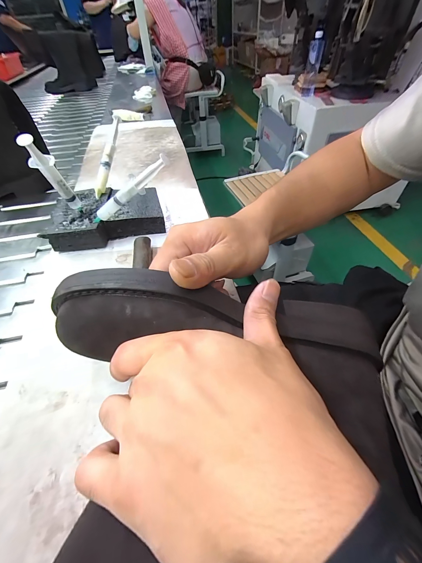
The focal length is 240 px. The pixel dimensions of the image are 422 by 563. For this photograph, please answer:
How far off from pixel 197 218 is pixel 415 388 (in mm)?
408

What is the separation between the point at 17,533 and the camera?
164 mm

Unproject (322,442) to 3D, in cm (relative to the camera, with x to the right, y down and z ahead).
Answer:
(4.0, 5.8, 8.6)

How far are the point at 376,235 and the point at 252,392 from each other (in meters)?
1.62

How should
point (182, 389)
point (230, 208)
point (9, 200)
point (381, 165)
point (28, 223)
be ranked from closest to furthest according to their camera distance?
1. point (182, 389)
2. point (381, 165)
3. point (28, 223)
4. point (9, 200)
5. point (230, 208)

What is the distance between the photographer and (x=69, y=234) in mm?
336

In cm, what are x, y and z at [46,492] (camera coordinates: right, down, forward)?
(-12.3, 15.8, 17.8)

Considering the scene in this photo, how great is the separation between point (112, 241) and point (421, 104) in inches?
15.82

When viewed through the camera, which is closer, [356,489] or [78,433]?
[356,489]

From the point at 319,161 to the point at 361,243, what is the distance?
1.36 meters

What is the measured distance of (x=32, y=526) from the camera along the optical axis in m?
0.17

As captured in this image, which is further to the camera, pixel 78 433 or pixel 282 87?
pixel 282 87

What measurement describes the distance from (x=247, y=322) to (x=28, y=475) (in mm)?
208

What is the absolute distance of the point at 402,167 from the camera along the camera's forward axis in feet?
0.92

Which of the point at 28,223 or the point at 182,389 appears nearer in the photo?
the point at 182,389

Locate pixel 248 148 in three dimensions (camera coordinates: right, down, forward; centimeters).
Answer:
(35.7, -127.6, 228.2)

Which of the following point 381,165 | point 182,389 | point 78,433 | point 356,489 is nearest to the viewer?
point 356,489

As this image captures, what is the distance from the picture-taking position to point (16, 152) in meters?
0.54

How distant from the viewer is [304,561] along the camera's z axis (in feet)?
0.21

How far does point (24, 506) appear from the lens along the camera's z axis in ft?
0.57

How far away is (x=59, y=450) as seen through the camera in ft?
0.64

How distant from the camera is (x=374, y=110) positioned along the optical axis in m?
1.18

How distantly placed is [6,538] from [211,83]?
2.68 m
